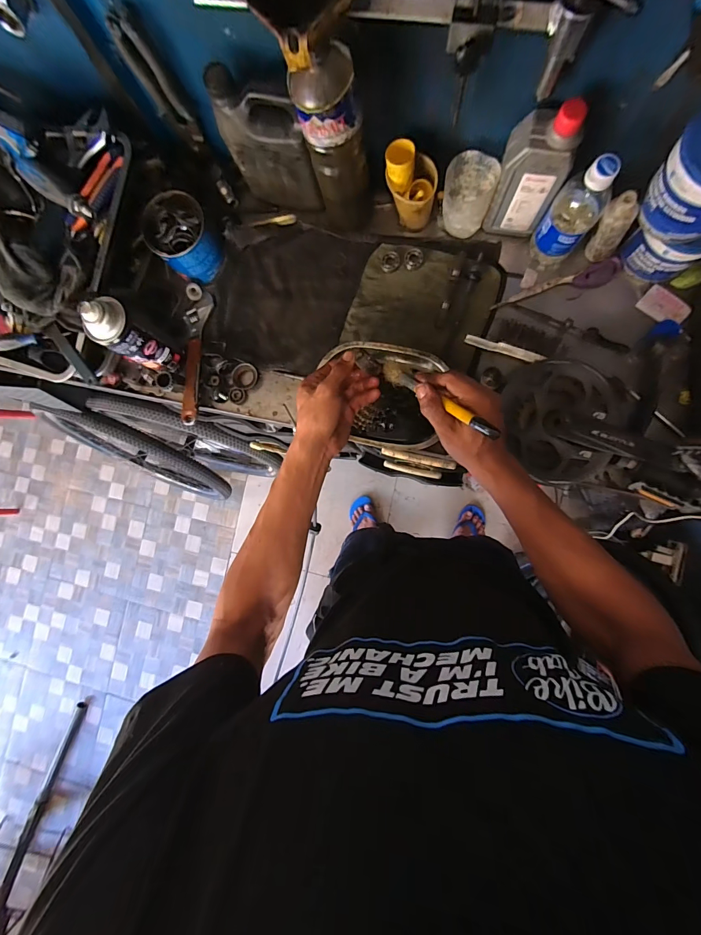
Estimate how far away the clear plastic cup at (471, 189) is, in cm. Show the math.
Endpoints: (481, 151), (451, 236)
Physical size ~ 13.4 cm
Apparent size = sqrt((481 - 451)**2 + (236 - 151)**2) = 90 px
Focal length ~ 370 px
Distance from the camera = focal length * physical size / apparent size = 370 * 13.4 / 90 = 55.1 cm
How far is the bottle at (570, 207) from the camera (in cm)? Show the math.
Endpoints: (614, 154), (544, 258)
Physical size ~ 17.2 cm
Apparent size = sqrt((614 - 544)**2 + (258 - 154)**2) = 125 px
Distance from the camera = focal length * physical size / apparent size = 370 * 17.2 / 125 = 50.9 cm
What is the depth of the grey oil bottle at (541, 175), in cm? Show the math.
Endpoints: (567, 99), (523, 237)
Physical size ~ 19.6 cm
Apparent size = sqrt((567 - 523)**2 + (237 - 99)**2) = 145 px
Distance from the camera = focal length * physical size / apparent size = 370 * 19.6 / 145 = 50.0 cm
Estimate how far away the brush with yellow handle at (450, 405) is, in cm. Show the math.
Endpoints: (383, 365), (498, 437)
Physical size ~ 16.0 cm
Apparent size = sqrt((498 - 383)**2 + (437 - 365)**2) = 136 px
Distance from the camera = focal length * physical size / apparent size = 370 * 16.0 / 136 = 43.5 cm
